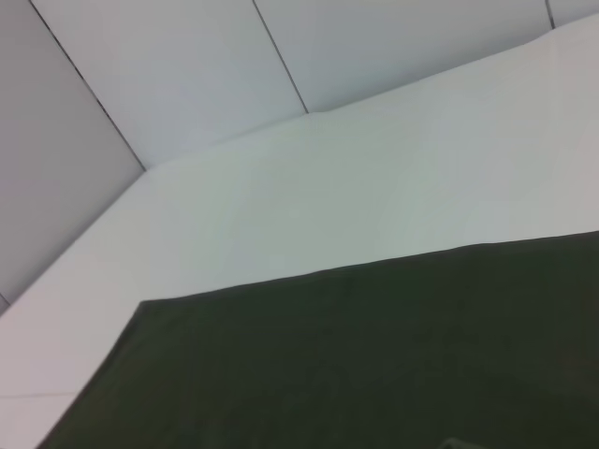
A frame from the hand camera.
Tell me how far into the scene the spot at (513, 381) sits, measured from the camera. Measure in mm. 343
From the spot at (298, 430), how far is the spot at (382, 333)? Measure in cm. 9.6
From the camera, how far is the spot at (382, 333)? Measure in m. 0.431
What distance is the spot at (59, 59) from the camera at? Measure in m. 1.027
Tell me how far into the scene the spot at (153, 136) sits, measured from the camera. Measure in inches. 43.4
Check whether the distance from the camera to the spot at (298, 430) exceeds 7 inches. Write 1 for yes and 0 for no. 1
